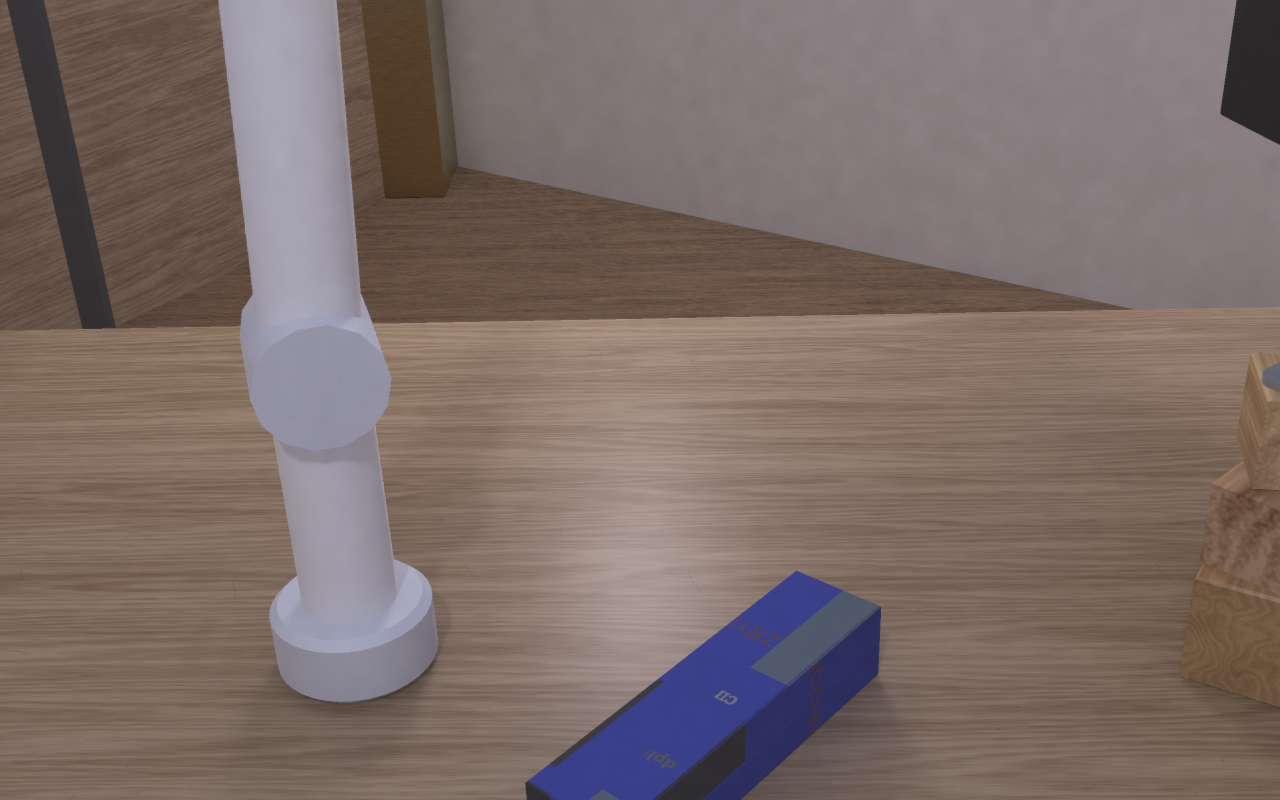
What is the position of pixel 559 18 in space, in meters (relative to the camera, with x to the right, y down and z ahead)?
(-0.190, -0.902, 3.677)

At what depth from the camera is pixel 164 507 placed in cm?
85.0

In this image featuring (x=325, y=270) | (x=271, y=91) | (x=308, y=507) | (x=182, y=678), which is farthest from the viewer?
(x=182, y=678)

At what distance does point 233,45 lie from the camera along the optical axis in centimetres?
57.5

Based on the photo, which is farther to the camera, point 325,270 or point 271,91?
point 325,270

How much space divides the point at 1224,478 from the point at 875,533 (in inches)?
7.63

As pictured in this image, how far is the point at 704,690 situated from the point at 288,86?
0.29 m

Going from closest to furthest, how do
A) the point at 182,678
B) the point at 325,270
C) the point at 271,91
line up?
the point at 271,91, the point at 325,270, the point at 182,678

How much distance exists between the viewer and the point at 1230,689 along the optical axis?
67.9 centimetres

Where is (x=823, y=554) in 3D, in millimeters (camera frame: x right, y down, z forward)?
(93, 78, 787)

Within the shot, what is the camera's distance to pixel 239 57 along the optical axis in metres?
0.57

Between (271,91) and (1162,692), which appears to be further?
(1162,692)

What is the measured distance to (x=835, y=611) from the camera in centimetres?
67.9

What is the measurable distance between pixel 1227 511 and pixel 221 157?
9.966 ft

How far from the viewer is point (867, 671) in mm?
691

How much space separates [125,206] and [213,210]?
9.37 inches

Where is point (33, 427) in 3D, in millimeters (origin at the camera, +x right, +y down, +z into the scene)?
(-366, 17, 937)

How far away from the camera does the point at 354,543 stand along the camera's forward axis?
67.3 cm

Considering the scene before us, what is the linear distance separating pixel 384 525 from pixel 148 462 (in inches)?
10.60

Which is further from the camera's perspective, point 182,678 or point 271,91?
point 182,678

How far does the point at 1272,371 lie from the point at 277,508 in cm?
50.6

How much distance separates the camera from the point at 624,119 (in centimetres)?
369.3

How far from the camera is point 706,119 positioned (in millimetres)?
3560
